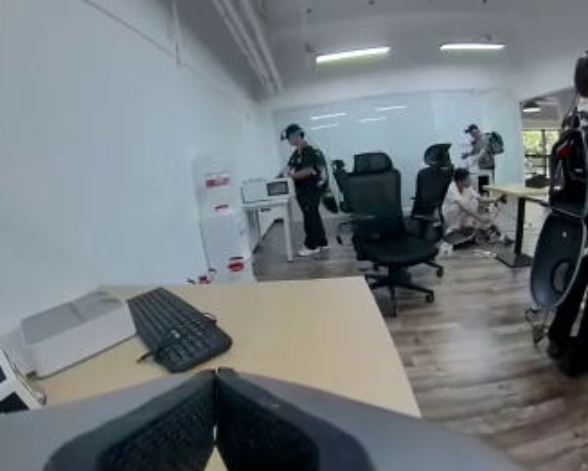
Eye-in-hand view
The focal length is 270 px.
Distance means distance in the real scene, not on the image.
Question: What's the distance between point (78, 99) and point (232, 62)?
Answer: 10.6 feet

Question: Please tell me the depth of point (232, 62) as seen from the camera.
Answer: 11.3 feet

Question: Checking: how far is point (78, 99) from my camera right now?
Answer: 2.7 feet

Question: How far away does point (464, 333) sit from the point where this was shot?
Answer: 5.3 feet

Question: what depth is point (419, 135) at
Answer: 15.8 feet

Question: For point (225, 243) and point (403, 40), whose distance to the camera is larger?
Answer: point (403, 40)

